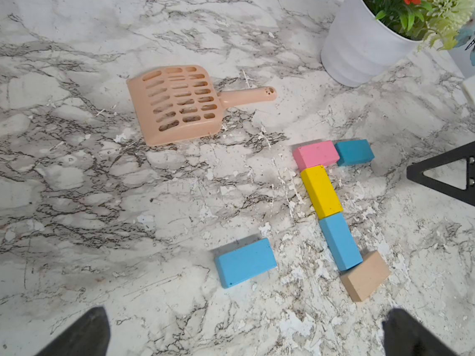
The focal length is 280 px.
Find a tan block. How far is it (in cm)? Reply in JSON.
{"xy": [370, 274], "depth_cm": 32.4}
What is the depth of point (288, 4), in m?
0.53
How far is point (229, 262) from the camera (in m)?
0.27
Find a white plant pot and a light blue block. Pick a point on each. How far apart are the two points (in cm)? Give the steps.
White plant pot: pixel (362, 48), depth ≈ 41.3 cm
Light blue block: pixel (247, 261), depth ≈ 27.9 cm
Difference in the image plane ≈ 29.9 cm
Depth difference = 41.3 − 27.9 = 13.4 cm
Total distance = √(difference in the image plane² + depth difference²) = √(29.9² + 13.4²) = 32.8 cm
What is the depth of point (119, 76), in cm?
33.2
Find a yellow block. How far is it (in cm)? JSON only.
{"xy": [325, 202], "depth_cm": 34.1}
